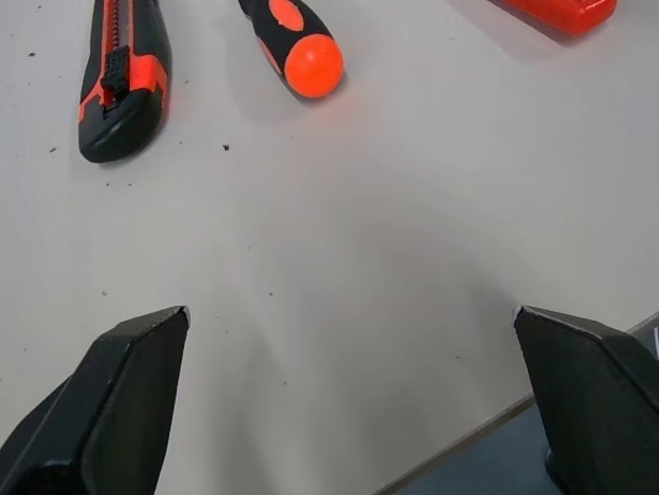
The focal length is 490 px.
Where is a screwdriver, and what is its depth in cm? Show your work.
Pixel: (297, 43)
Edge pixels: (267, 58), (321, 21)
Size in pixels = sqrt((321 - 267)**2 + (58 - 21)**2) = 65 px
Actual size ~ 2.3 cm
Distance = focal length * actual size / size in pixels = 490 * 2.3 / 65 = 17.3 cm
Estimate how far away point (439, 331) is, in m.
0.125
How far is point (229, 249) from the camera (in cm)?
15.5
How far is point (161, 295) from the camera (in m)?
0.153
